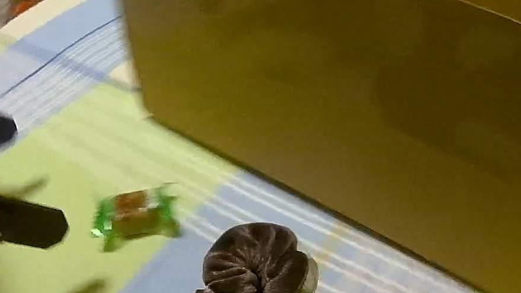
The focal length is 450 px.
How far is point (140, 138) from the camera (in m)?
0.266
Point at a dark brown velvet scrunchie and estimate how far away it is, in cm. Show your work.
Pixel: (254, 268)
Endpoints: (202, 274), (298, 289)
Apparent span = √((298 - 202)² + (289 - 274)²) = 97 px
Real span ≈ 3.0 cm
Distance from the camera = focal length × real span / apparent span = 450 × 3.0 / 97 = 13.9 cm
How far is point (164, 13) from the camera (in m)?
0.202
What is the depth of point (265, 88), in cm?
19.3
